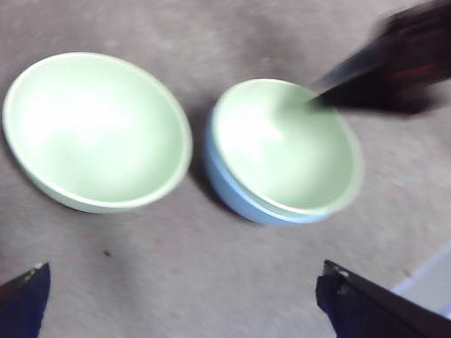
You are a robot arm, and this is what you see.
How far is the fingertip position from the blue bowl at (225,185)? I need it in centimeters. A rough figure will do. Answer in JSON.
Answer:
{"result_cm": 22}
